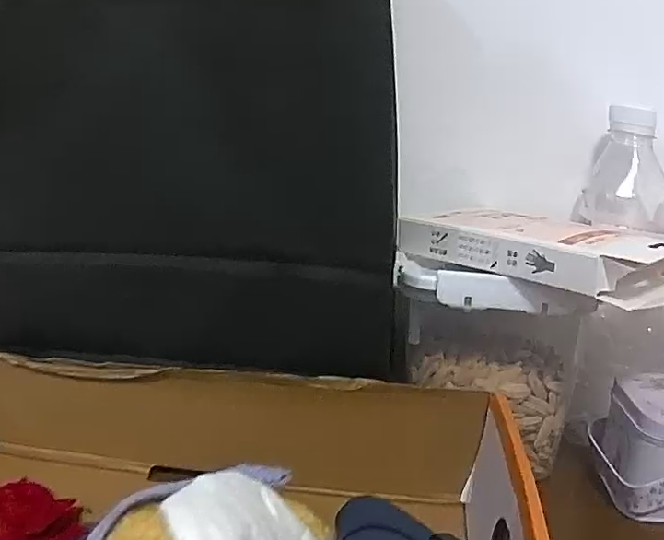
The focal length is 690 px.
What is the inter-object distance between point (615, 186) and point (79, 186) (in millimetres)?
331

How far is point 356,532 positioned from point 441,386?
0.521 ft

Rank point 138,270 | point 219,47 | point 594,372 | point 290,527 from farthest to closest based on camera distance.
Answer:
point 594,372, point 138,270, point 219,47, point 290,527

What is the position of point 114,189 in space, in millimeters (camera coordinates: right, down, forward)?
(-121, -47, 372)

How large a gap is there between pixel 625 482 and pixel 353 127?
24.0 cm

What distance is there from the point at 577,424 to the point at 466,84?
0.763 ft

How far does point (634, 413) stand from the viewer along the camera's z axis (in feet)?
1.165

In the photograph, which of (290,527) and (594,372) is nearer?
(290,527)

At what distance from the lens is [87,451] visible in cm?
37.8

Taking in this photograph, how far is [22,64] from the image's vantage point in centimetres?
36.6

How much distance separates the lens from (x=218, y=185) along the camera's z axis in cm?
36.2

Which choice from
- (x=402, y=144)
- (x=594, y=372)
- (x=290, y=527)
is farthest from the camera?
(x=402, y=144)

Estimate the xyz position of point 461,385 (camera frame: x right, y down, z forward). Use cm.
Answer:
(7.4, 6.3, 37.9)

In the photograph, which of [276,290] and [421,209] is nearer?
[276,290]

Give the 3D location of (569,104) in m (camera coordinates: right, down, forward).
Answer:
(0.164, -0.115, 0.438)

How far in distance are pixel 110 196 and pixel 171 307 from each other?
0.238ft

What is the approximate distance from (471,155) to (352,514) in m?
0.276

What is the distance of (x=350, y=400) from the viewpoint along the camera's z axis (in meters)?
0.349

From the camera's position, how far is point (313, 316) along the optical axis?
14.38 inches

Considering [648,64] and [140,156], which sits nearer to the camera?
[140,156]

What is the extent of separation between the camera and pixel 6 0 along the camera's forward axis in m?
0.359

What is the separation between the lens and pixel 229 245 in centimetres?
36.7

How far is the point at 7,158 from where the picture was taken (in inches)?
14.86
